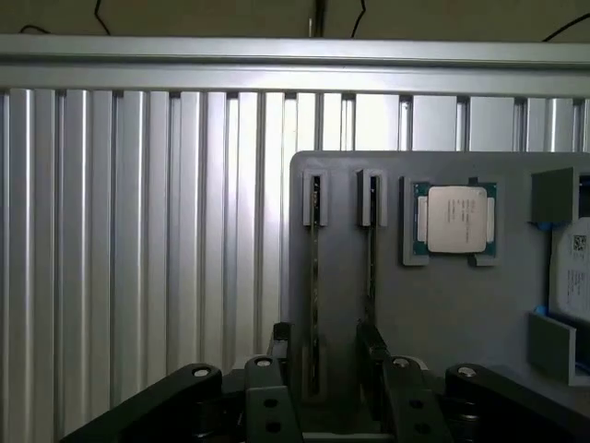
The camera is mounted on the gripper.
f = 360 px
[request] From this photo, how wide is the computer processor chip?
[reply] The computer processor chip: about 38 millimetres.
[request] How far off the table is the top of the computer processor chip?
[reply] It reaches 23 millimetres.
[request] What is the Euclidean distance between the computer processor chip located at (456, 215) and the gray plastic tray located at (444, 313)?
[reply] Roughly 67 millimetres in a straight line.
